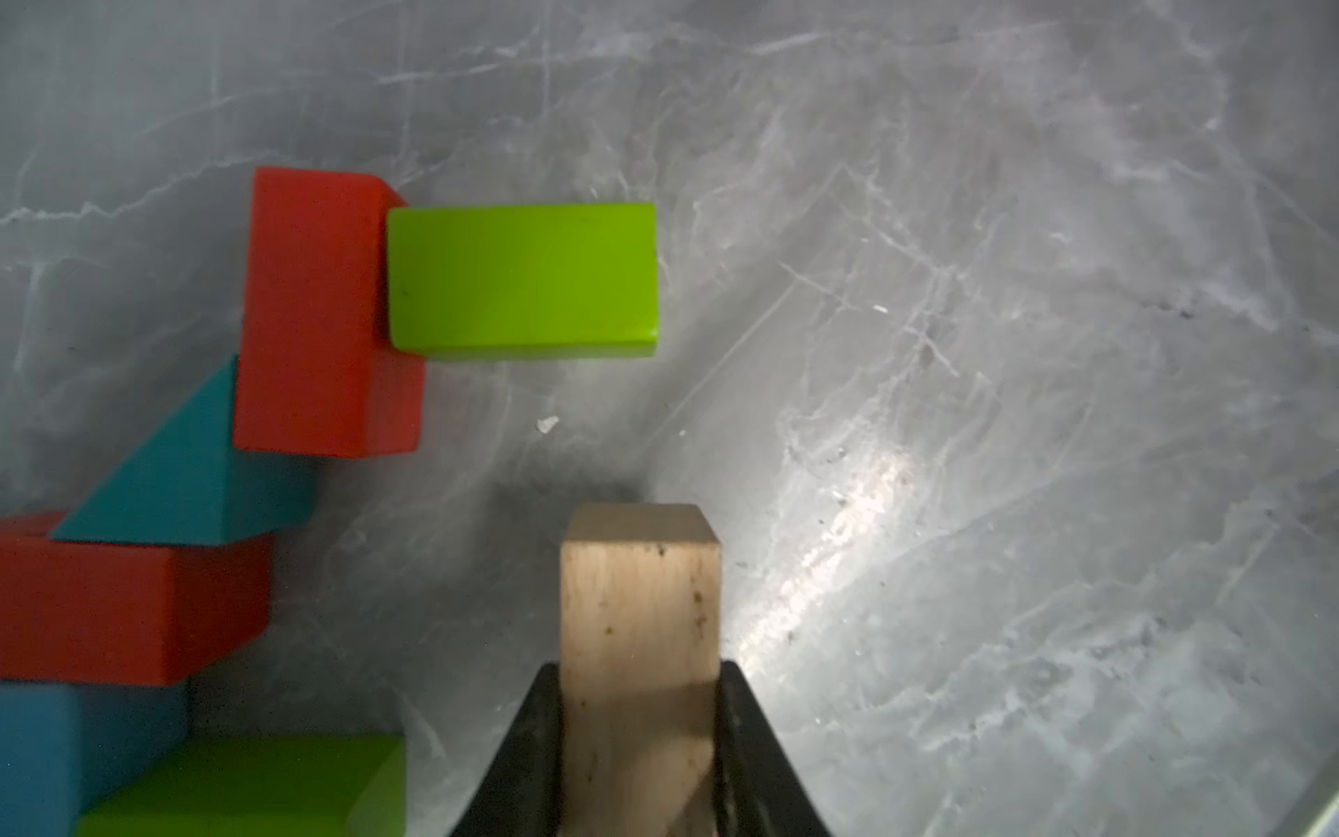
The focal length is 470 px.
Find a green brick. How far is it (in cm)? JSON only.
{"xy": [513, 283], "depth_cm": 10.4}
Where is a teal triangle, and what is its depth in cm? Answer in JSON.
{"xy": [192, 492], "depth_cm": 10.2}
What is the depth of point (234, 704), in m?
0.132
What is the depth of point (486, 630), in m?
0.133
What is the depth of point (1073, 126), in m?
0.136
